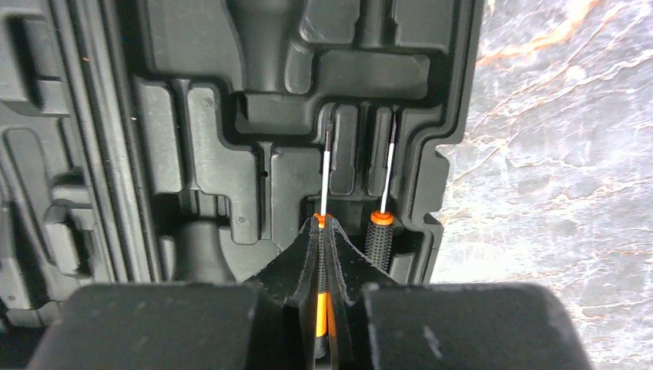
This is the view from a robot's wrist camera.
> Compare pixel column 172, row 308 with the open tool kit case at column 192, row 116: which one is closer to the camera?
pixel column 172, row 308
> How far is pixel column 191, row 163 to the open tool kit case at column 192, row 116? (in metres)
0.023 m
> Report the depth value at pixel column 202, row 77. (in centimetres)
14.2 cm
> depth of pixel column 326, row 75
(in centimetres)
15.1 cm
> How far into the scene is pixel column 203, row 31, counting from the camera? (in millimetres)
137 mm
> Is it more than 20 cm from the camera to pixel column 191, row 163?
nope
